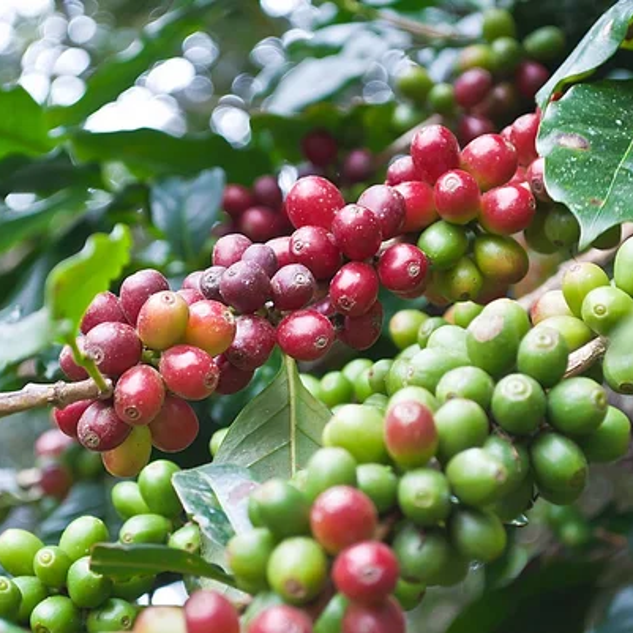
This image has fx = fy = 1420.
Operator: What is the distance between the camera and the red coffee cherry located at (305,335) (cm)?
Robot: 33.8 cm
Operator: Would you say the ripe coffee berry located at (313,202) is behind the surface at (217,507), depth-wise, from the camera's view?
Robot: yes
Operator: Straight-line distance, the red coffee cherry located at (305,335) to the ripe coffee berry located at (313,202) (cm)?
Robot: 4.0 cm
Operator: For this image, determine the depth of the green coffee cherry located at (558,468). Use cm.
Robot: 29.6 cm
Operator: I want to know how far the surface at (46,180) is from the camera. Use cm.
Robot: 53.7 cm
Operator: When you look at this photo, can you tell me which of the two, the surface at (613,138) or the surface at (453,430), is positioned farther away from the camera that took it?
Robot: the surface at (613,138)
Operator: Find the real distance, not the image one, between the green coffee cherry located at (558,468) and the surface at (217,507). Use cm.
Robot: 7.3 cm
